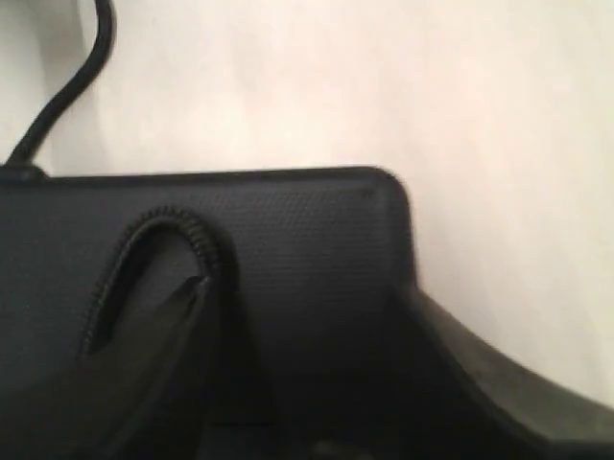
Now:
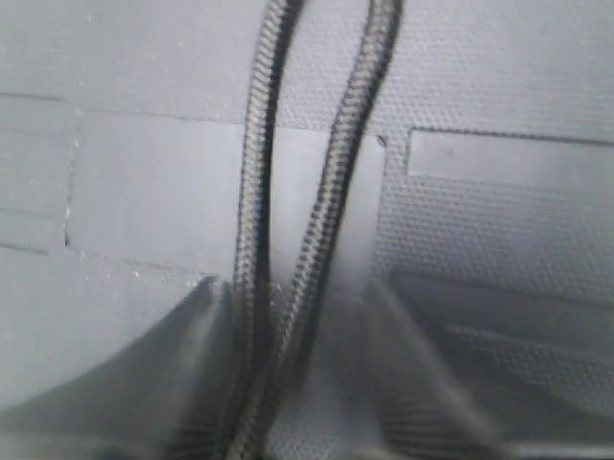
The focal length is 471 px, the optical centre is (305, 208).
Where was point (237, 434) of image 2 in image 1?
out of view
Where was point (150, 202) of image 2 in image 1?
out of view
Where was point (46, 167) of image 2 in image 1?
out of view
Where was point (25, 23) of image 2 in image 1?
out of view
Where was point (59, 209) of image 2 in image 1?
out of view
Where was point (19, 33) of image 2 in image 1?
out of view
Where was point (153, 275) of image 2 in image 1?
out of view
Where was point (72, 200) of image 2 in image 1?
out of view
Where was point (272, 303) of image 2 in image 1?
out of view
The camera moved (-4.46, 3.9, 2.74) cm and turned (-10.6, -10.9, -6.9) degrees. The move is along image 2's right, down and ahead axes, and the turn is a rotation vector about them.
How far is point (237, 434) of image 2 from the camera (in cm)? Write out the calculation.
In image 1: out of view, so can't triangulate
Depth ≈ 13.4 cm
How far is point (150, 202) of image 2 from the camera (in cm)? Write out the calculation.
In image 1: out of view, so can't triangulate
Depth ≈ 14.6 cm
